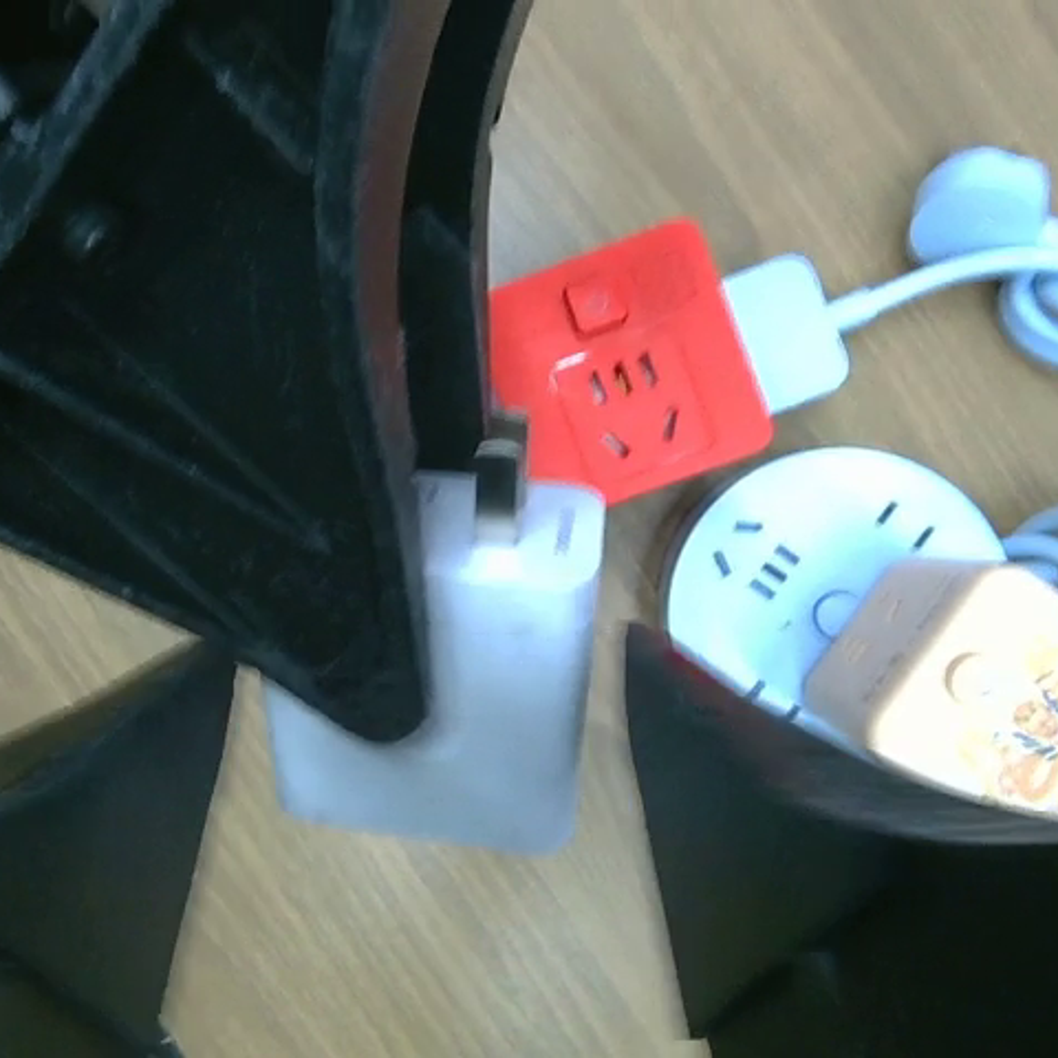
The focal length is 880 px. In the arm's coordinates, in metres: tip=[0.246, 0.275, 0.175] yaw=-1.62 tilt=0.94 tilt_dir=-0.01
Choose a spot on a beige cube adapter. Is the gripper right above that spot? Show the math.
Beige cube adapter: pixel (968, 673)
Going straight down, the gripper lands at: (425, 647)
Offset right in the picture ≈ 0.120 m
Offset up in the picture ≈ -0.010 m
Picture right, in the arm's axes = (cos(yaw), sin(yaw)) = (cos(-1.62), sin(-1.62)) = (-0.049, -0.999)
Picture up, in the arm's axes = (-sin(yaw), cos(yaw)) = (0.999, -0.049)
Move = offset right × picture right + offset up × picture up = 0.120 × (-0.049, -0.999) + (-0.010) × (0.999, -0.049) = (-0.016, -0.119) m
Target = tip + move = (0.246, 0.275) + (-0.016, -0.119) = (0.230, 0.156) m
Length of the move = √((-0.016)² + (-0.119)²) = 0.120 m
Lined up (within 0.02 m)? 0.120 ≥ 0.02, so no
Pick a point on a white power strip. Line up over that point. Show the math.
White power strip: pixel (488, 772)
Going straight down, the gripper lands at: (425, 647)
Offset right in the picture ≈ 0.011 m
Offset up in the picture ≈ -0.020 m
Picture right, in the arm's axes = (cos(yaw), sin(yaw)) = (cos(-1.62), sin(-1.62)) = (-0.049, -0.999)
Picture up, in the arm's axes = (-sin(yaw), cos(yaw)) = (0.999, -0.049)
Move = offset right × picture right + offset up × picture up = 0.011 × (-0.049, -0.999) + (-0.020) × (0.999, -0.049) = (-0.021, -0.010) m
Target = tip + move = (0.246, 0.275) + (-0.021, -0.010) = (0.225, 0.265) m
Length of the move = √((-0.021)² + (-0.010)²) = 0.023 m
Lined up to begin with (within 0.02 m)? 0.023 ≥ 0.02, so no
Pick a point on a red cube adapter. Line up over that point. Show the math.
Red cube adapter: pixel (616, 342)
Going straight down, the gripper lands at: (425, 647)
Offset right in the picture ≈ 0.041 m
Offset up in the picture ≈ 0.068 m
Picture right, in the arm's axes = (cos(yaw), sin(yaw)) = (cos(-1.62), sin(-1.62)) = (-0.049, -0.999)
Picture up, in the arm's axes = (-sin(yaw), cos(yaw)) = (0.999, -0.049)
Move = offset right × picture right + offset up × picture up = 0.041 × (-0.049, -0.999) + 0.068 × (0.999, -0.049) = (0.066, -0.044) m
Target = tip + move = (0.246, 0.275) + (0.066, -0.044) = (0.312, 0.231) m
Length of the move = √(0.066² + (-0.044)²) = 0.079 m
Lined up to begin with (within 0.02 m)? 0.079 ≥ 0.02, so no
